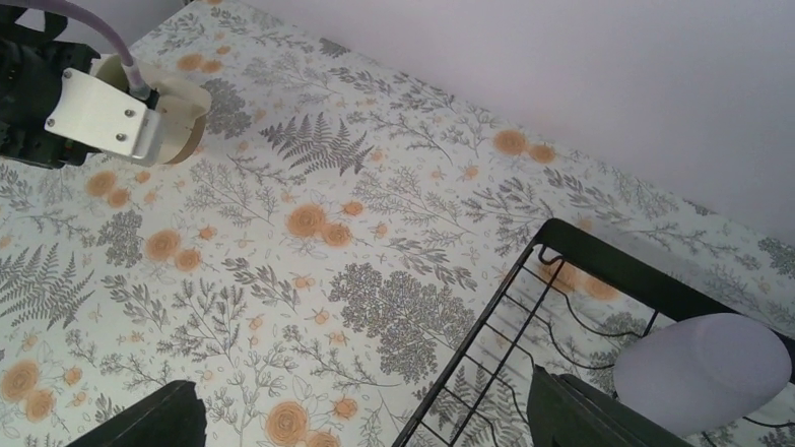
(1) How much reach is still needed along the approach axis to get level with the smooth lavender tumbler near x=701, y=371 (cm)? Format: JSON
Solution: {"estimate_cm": 14.8}
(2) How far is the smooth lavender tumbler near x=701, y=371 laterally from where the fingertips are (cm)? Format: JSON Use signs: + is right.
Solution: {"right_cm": 20.7}
